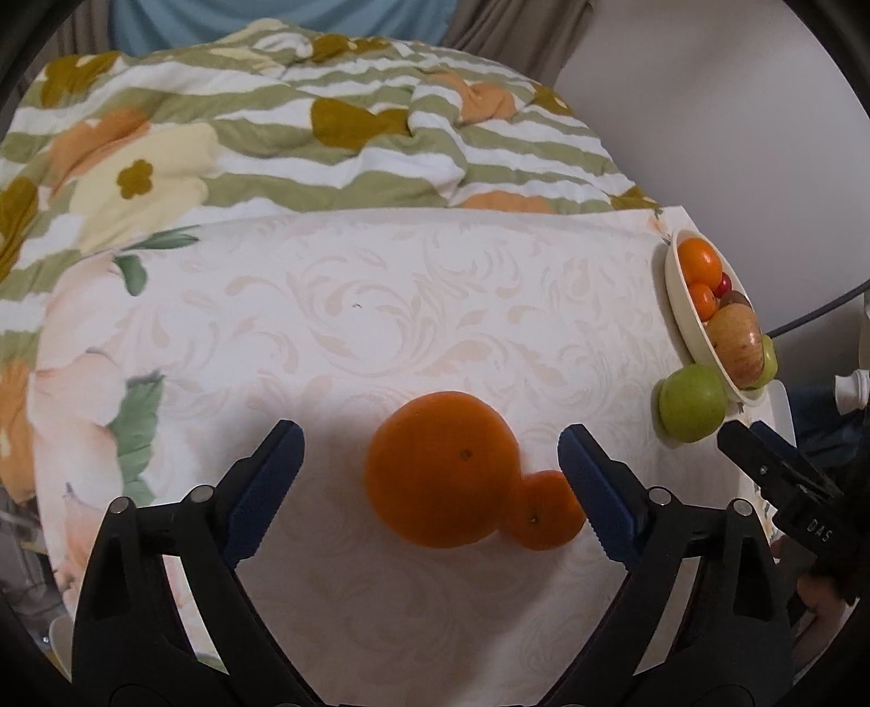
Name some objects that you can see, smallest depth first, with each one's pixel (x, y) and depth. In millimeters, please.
1. large orange fruit: [442, 470]; 97 mm
2. large orange fruit: [543, 512]; 116 mm
3. green apple: [693, 402]; 160 mm
4. white bowl: [692, 330]; 209 mm
5. large orange fruit: [698, 262]; 233 mm

